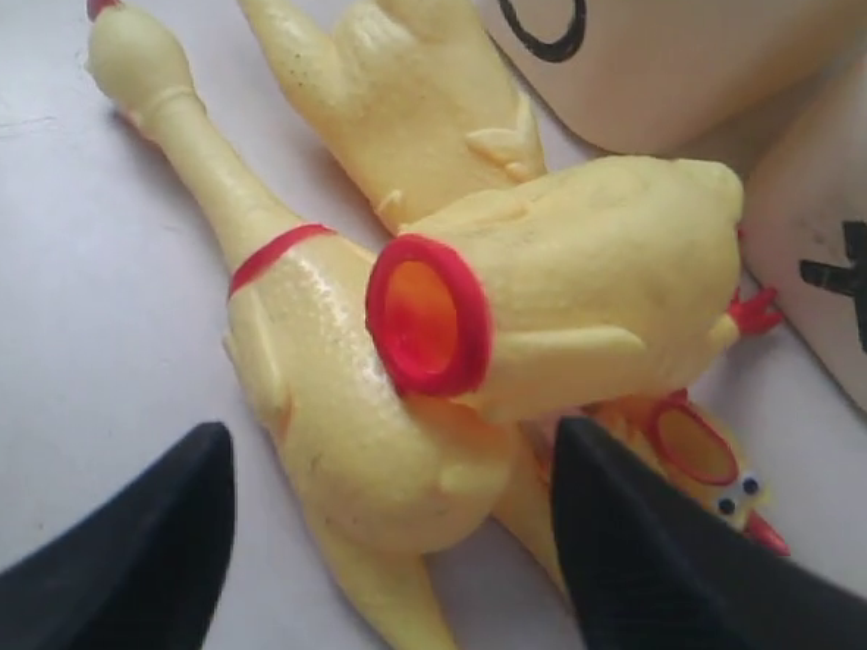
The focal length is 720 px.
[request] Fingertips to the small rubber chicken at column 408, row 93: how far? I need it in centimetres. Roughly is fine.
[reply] Approximately 22 cm.
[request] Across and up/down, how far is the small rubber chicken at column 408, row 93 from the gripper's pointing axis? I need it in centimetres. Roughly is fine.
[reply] Right 1 cm, up 4 cm.
